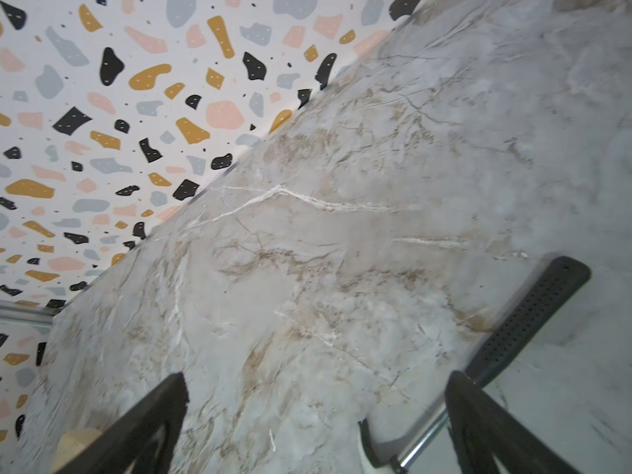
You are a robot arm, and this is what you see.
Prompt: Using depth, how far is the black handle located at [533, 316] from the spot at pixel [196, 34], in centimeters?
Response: approx. 49 centimeters

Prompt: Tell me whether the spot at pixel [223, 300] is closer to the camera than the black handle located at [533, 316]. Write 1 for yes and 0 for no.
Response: 0

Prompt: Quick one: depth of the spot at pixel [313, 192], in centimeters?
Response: approx. 36 centimeters

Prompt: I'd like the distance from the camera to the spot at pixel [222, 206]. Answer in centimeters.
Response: approx. 46 centimeters

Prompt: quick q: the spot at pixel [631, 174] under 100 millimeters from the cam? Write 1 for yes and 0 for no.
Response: 0

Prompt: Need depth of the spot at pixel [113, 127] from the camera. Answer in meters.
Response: approx. 0.43 meters

